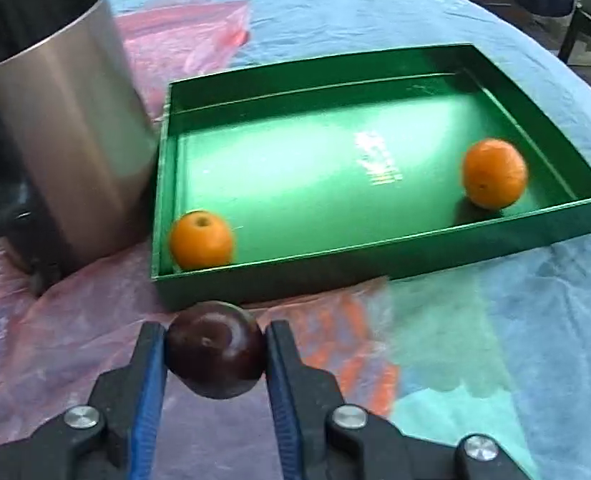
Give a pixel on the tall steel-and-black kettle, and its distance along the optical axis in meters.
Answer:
[26, 98], 0.178 meters

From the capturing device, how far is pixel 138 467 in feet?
0.23

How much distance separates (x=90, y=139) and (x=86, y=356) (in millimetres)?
120

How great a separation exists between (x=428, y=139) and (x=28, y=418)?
32.9 cm

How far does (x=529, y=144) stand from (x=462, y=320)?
0.600 feet

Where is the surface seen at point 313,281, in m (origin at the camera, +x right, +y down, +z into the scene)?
(0.009, 0.022, 0.232)

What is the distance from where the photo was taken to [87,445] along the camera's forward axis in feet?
0.22

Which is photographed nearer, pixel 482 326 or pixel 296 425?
pixel 296 425

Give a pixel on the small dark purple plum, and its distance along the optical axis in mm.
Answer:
(216, 350), 110 mm

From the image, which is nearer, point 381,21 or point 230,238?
point 230,238

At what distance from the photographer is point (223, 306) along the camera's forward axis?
0.395ft

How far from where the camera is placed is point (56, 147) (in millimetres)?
206

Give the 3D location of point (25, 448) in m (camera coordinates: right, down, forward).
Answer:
(-0.050, 0.042, 0.067)

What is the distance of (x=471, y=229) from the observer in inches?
9.06

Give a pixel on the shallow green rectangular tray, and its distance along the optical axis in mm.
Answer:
(377, 266), 234 mm

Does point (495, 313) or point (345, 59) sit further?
point (345, 59)

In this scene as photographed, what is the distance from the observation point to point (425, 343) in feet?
0.70

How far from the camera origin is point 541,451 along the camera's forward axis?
174 millimetres

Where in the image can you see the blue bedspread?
(549, 348)

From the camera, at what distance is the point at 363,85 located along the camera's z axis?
38.6 cm

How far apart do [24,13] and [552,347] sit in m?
0.32
